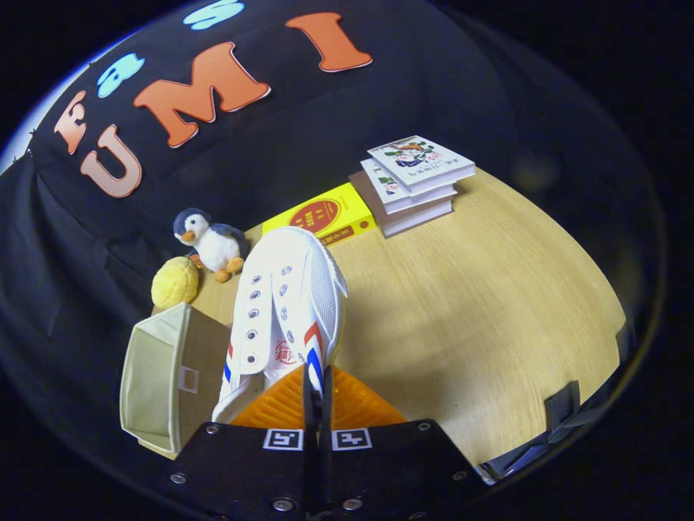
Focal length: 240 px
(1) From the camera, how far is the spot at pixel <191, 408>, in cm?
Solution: 17.8 cm or so.
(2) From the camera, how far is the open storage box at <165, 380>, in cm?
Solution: 29.3 cm or so.
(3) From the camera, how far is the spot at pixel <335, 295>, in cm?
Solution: 14.9 cm or so.
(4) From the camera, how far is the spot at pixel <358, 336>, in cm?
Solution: 33.5 cm or so.
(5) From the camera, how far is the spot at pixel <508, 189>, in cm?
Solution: 43.8 cm or so.
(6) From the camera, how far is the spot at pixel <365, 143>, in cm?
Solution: 63.5 cm or so.
